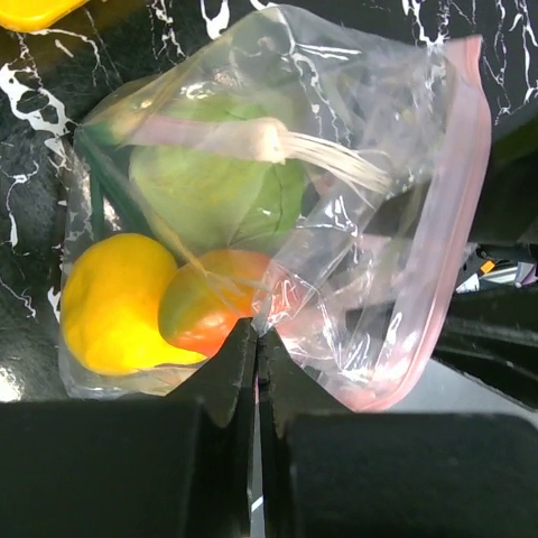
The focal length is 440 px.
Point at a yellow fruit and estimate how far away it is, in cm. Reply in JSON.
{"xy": [113, 290], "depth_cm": 21.8}
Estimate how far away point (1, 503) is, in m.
0.03
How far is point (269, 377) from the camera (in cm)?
9.2
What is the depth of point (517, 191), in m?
0.16
